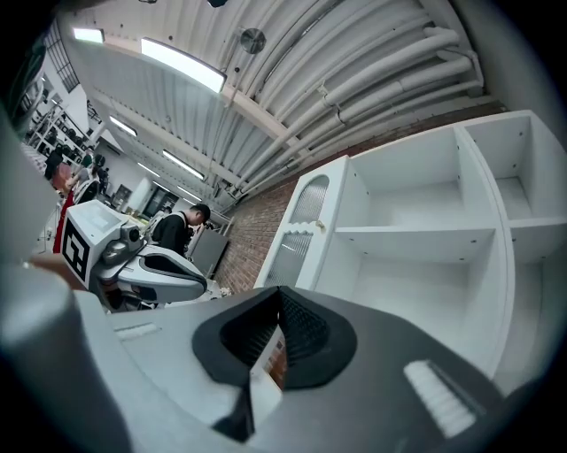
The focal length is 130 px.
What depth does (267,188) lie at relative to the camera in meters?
2.294

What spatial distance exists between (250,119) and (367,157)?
1.408 metres

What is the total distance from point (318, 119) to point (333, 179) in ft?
3.878

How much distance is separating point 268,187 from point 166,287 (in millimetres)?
2254

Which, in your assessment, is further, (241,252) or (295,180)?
(241,252)

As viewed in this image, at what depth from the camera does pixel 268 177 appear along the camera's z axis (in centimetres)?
190.7

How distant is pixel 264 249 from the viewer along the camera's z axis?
1313 mm

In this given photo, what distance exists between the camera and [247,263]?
4.831ft

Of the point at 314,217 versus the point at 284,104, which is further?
the point at 284,104

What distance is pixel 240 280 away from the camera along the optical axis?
4.680 feet

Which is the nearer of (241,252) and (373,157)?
(373,157)

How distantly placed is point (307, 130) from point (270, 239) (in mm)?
1281

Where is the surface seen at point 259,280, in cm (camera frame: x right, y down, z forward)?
(-9.6, 24.7, 54.6)

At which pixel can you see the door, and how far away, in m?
[296, 234], 0.509 m

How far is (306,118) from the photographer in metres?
0.902

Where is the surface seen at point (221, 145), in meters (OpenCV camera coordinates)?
(-1.117, -1.454, 2.191)

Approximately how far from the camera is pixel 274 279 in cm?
48.9

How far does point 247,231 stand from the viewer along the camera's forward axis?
78.70 inches
